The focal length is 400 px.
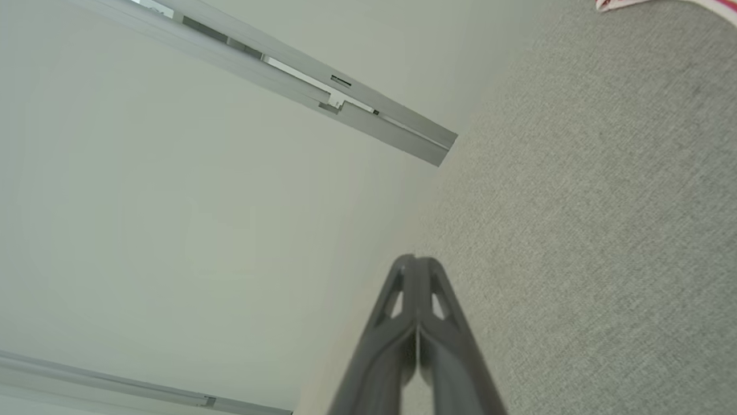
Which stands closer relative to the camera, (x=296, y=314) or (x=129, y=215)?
(x=129, y=215)

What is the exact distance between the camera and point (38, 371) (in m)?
1.114

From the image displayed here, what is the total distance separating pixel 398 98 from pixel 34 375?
121.6 cm

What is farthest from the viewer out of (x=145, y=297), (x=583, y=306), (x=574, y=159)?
(x=145, y=297)

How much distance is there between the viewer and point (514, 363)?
8.31 inches

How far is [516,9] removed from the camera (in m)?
0.638

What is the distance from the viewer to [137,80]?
71.6cm

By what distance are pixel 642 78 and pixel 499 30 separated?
0.507 m

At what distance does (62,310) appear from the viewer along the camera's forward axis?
1.011m

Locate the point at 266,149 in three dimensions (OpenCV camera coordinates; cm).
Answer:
(-19.1, -10.9, 77.7)

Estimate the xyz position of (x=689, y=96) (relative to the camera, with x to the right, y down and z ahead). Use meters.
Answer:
(0.150, -0.052, 0.173)

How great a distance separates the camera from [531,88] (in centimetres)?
31.3

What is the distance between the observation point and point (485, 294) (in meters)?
0.257

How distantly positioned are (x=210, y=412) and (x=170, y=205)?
68.5 cm

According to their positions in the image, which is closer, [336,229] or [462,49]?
[462,49]

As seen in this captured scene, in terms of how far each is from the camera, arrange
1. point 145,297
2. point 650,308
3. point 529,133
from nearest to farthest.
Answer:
point 650,308 → point 529,133 → point 145,297

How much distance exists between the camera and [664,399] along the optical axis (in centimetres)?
13.6

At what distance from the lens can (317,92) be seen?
718 millimetres

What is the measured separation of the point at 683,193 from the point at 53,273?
1179 millimetres

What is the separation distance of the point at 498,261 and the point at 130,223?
2.793 ft

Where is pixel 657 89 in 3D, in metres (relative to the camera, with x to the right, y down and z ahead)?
(0.148, -0.061, 0.192)

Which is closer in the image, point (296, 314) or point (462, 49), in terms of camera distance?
point (462, 49)

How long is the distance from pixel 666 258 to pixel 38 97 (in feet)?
3.059
